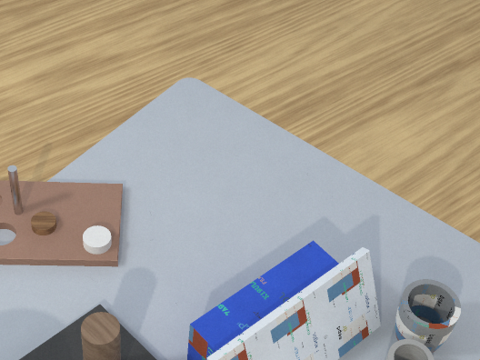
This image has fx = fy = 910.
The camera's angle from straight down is 43°.
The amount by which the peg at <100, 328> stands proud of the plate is 6.3 cm.
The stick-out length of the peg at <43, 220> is 0.7 cm.
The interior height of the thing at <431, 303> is 4.0 cm.
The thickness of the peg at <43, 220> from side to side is 2.0 cm.
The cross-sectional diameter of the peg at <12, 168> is 0.7 cm.
